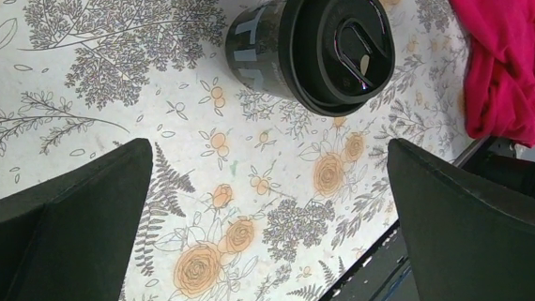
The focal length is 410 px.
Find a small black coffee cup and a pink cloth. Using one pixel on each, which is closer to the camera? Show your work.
Small black coffee cup: pixel (309, 42), depth ~ 22.3 cm
Pink cloth: pixel (519, 108), depth ~ 54.5 cm
Depths: 22.3 < 54.5
Closer: small black coffee cup
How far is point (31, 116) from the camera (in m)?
0.234
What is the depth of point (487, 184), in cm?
9.9
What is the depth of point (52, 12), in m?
0.237
